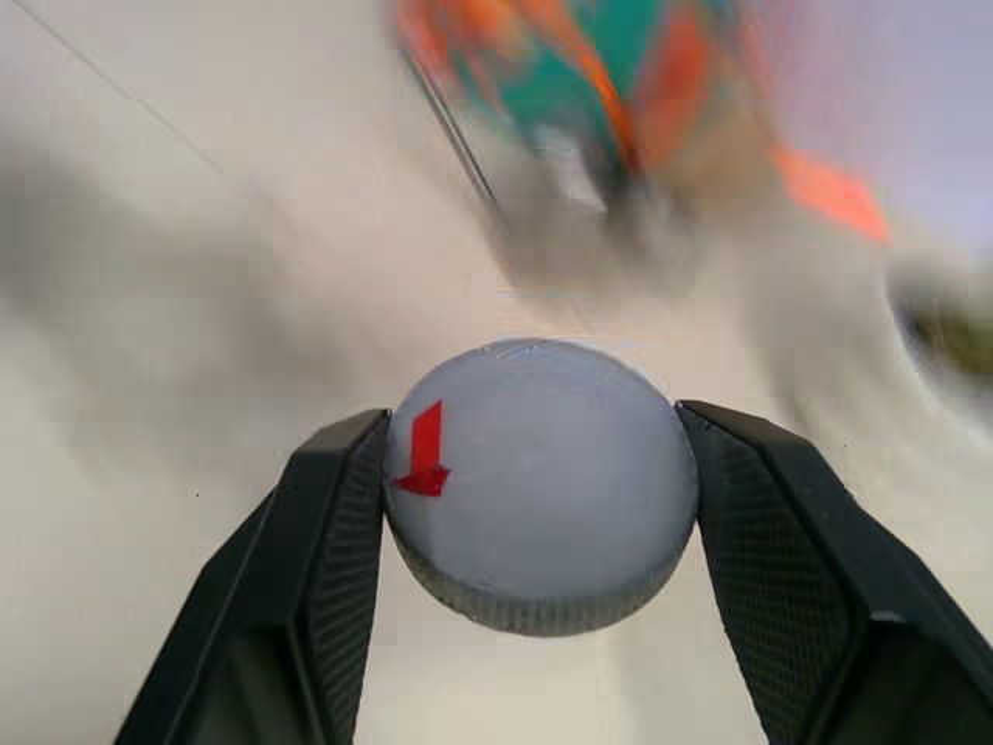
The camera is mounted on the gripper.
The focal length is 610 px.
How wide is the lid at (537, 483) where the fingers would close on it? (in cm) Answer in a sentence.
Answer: For the lid at (537, 483), the width is 4.7 centimetres.
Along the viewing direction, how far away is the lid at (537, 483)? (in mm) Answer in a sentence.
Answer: From the viewpoint of this photo, the lid at (537, 483) is 84 millimetres away.
